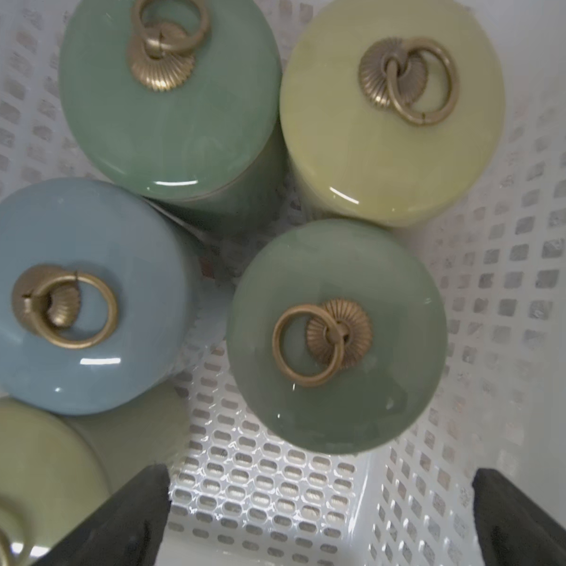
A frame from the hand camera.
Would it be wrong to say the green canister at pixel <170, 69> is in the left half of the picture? no
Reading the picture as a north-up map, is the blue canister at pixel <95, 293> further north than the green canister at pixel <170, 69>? no
